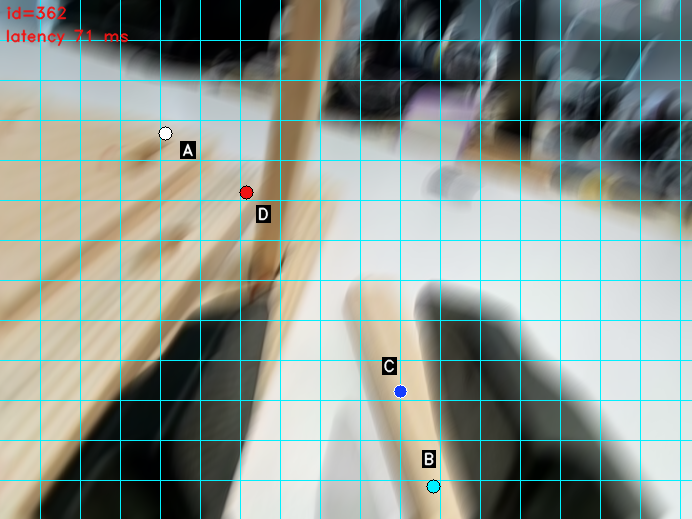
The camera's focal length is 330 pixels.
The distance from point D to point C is 14.4 cm.
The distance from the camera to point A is 23.3 cm.
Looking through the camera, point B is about 10.3 cm away.
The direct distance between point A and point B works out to 26.3 cm.
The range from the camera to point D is 19.8 cm.
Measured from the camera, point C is 12.9 cm away.
